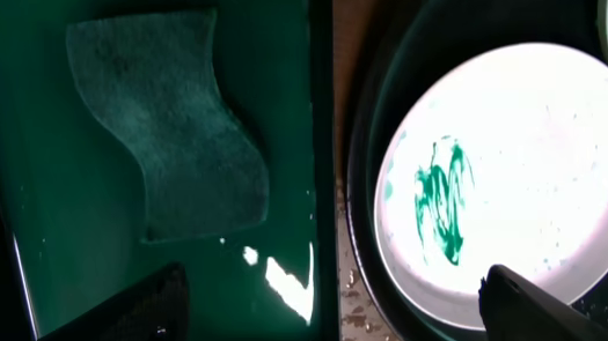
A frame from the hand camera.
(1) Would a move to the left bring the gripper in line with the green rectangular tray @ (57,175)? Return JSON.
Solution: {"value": true}
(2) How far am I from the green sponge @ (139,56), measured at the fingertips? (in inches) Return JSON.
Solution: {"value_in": 6}
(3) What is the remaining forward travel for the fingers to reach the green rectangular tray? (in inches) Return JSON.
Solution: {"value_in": 4}
